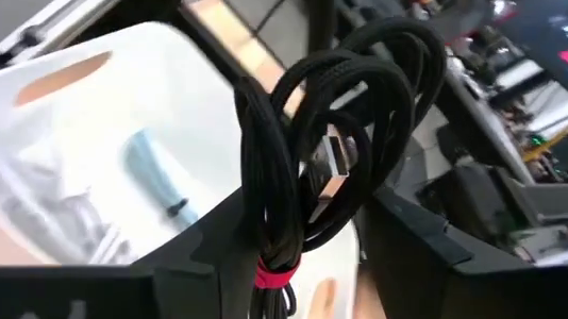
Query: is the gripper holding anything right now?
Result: Yes, it's holding a looped bundle of black cable with a red tie around it.
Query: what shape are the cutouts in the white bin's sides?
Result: elongated ovals
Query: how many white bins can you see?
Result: just one
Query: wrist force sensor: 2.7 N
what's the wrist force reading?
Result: 2.7 N
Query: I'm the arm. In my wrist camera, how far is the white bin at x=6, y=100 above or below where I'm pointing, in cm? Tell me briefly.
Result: Target offset 1.9cm up.
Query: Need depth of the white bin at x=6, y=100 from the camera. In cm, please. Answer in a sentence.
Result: It's 14.0cm away.
